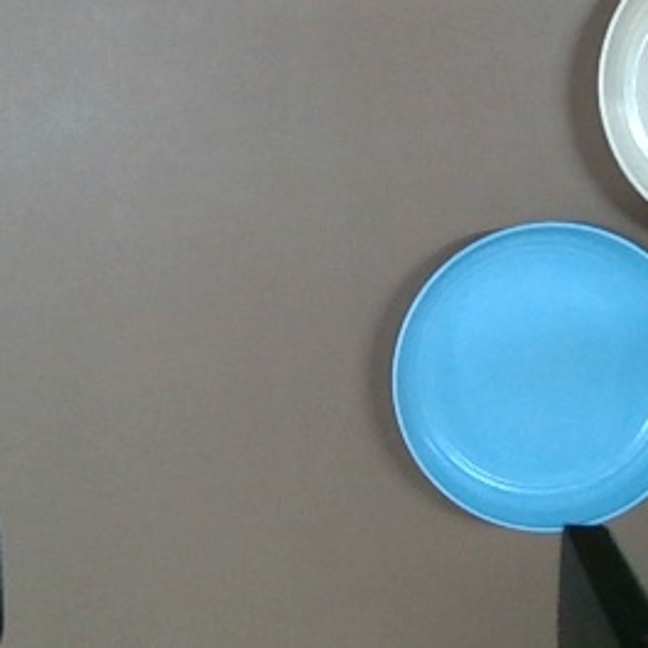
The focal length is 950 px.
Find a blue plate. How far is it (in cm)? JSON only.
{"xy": [548, 359], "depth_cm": 61.6}
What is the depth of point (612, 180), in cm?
61.3
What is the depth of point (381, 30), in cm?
60.7
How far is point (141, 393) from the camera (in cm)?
62.3
